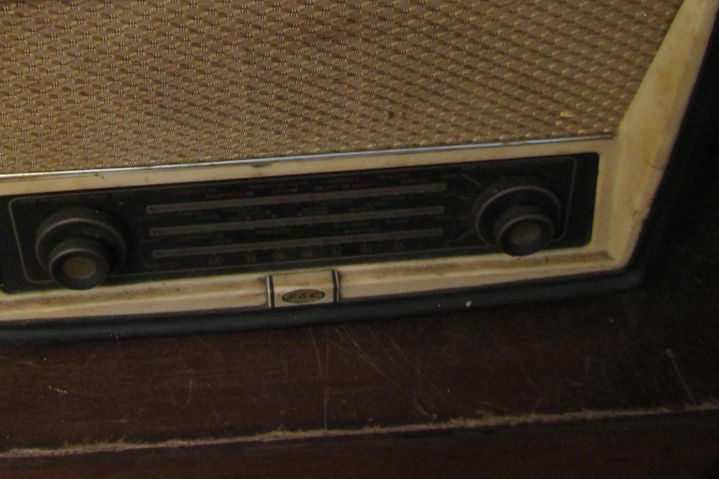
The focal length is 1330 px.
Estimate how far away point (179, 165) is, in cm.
80.8
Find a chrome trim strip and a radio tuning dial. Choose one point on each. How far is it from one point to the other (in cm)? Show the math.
Chrome trim strip: at (290, 160), depth: about 81.3 cm
Radio tuning dial: at (80, 247), depth: about 81.4 cm
Difference in the image plane: about 13.9 cm
Depth difference = 81.4 - 81.3 = 0.1 cm
Distance = sqrt(difference in the image plane^2 + depth difference^2) = sqrt(13.9^2 + 0.1^2) = 13.9 cm
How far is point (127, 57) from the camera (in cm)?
73.7
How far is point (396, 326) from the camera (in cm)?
89.4
